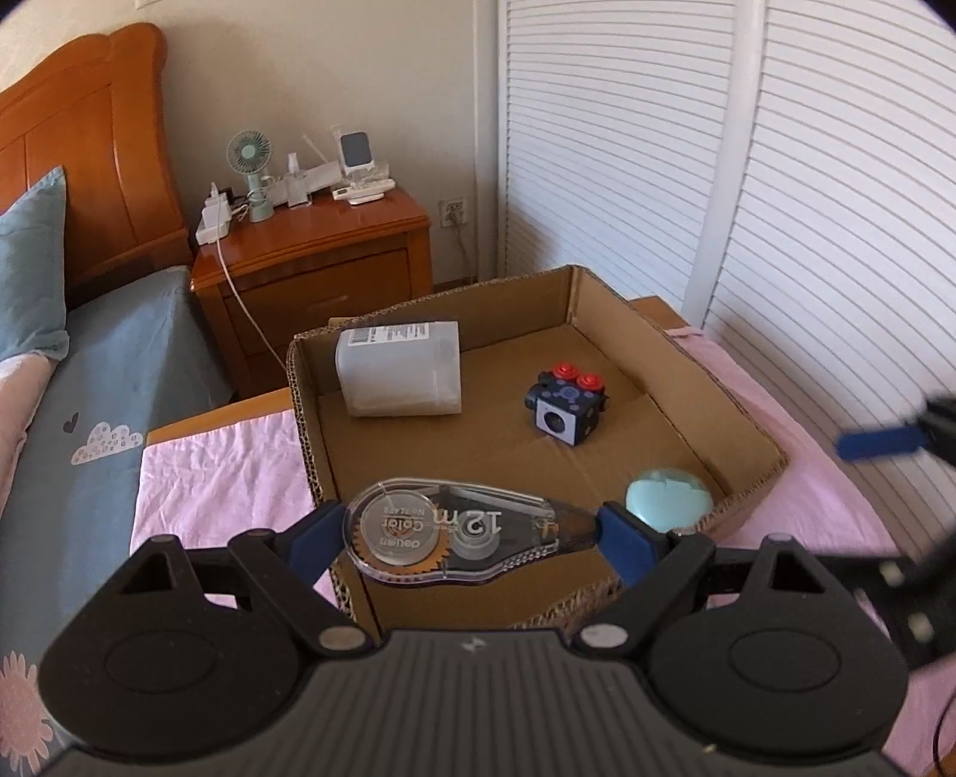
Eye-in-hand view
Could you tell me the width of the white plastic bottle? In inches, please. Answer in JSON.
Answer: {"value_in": 3.3}
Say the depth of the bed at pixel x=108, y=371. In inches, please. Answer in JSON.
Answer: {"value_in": 20.9}
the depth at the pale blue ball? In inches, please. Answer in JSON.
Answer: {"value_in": 9.6}
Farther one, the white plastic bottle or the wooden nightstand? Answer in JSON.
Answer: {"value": "wooden nightstand"}
